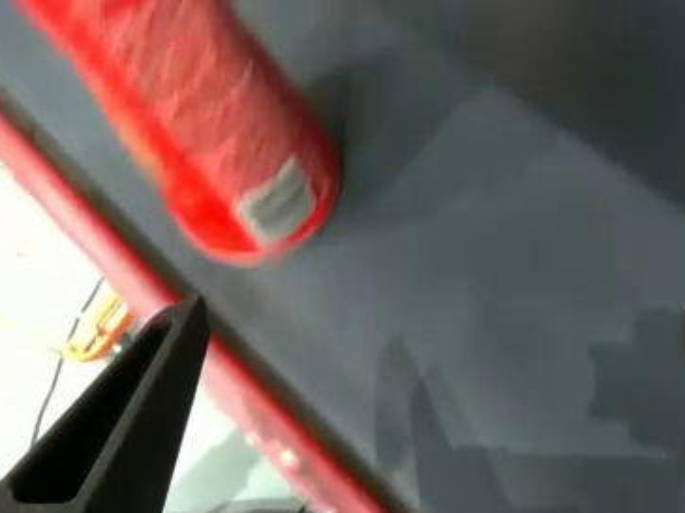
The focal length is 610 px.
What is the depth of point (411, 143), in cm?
25.7
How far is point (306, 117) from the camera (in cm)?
21.8
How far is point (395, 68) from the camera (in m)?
0.27
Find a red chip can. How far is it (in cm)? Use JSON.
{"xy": [209, 113], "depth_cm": 17.3}
